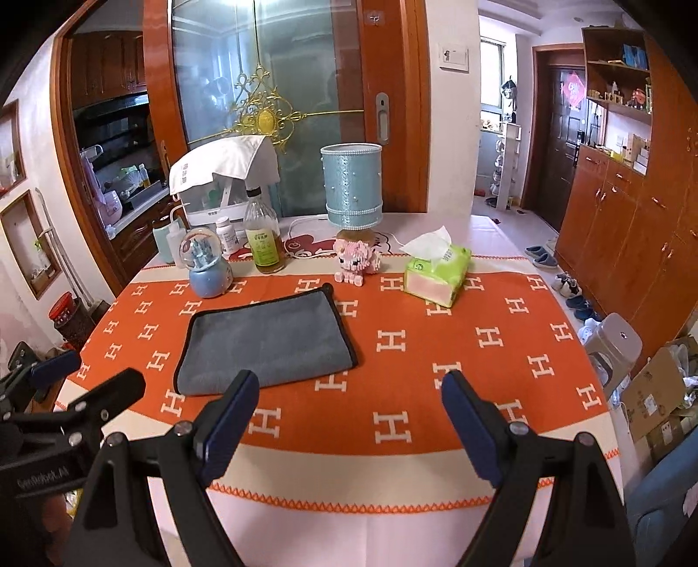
The surface at (x=321, y=178) is how far from the surface at (x=490, y=491)? [centimeters]
=> about 89.2 cm
How far away does the surface at (x=247, y=317) sit from the point where this was shot? [centimeters]
=> about 47.7 cm
Is the surface at (x=490, y=491) out past 50 cm from the camera? (Y/N)
=> N
the depth at the surface at (x=321, y=178)? [centimeters]
=> about 80.1 cm
Relative to the surface at (x=294, y=266), how far back does the surface at (x=541, y=141) sit? [centimeters]
=> about 146.1 cm
